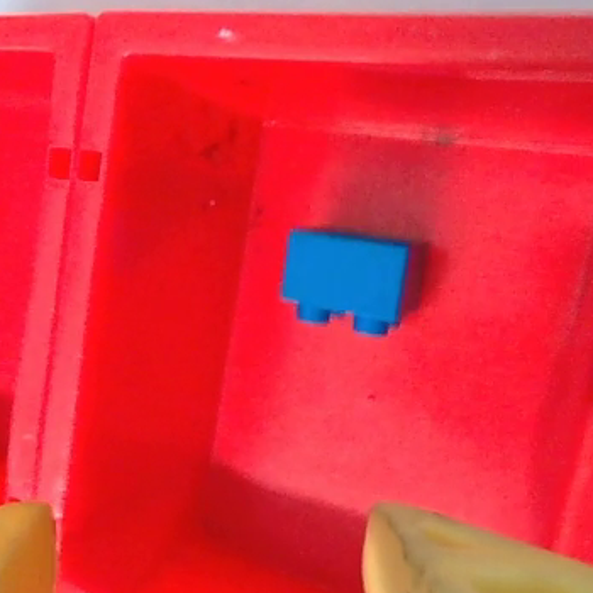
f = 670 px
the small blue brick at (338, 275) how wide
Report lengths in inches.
Around 0.8 inches
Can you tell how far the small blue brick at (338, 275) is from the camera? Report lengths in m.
Around 0.179 meters
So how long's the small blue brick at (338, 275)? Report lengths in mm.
Around 33 millimeters
